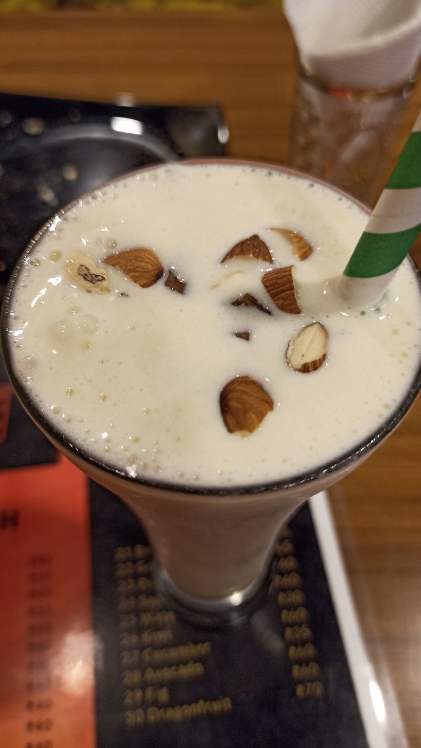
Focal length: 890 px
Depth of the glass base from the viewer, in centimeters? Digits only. 46.2
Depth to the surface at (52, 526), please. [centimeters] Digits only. 45.7
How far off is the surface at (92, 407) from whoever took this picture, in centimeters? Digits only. 32.8
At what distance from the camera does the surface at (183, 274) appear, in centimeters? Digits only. 36.2
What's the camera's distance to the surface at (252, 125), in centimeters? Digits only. 59.4
